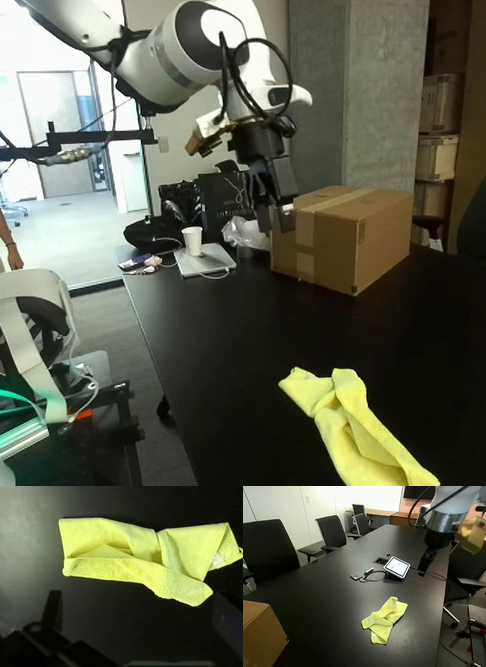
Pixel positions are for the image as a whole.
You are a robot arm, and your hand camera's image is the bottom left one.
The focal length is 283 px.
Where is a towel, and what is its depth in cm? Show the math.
Position in the image: (142, 569)
Edge pixels: (64, 559), (228, 565)
Size in pixels = √((228 − 64)² + (565 − 559)²) = 164 px
Real size ≈ 32.4 cm
Distance = focal length × real size / size in pixels = 283 × 32.4 / 164 = 55.9 cm
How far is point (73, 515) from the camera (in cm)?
58.6
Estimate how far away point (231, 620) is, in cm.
14.0
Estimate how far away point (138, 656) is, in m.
0.69
